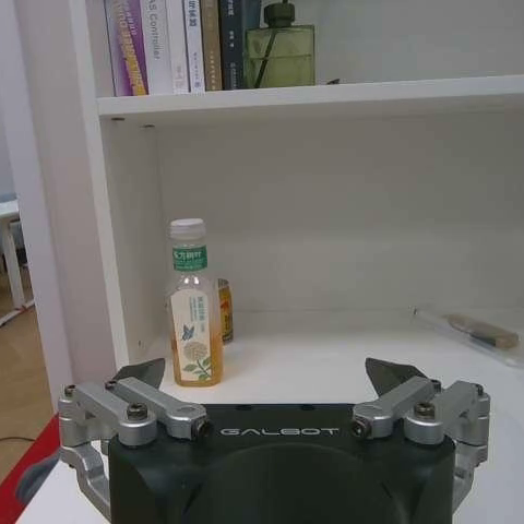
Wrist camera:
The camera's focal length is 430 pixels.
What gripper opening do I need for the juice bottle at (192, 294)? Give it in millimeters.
58 mm
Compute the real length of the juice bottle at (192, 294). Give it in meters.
0.202 m
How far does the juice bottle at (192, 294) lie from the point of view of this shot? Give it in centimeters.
49.7 cm
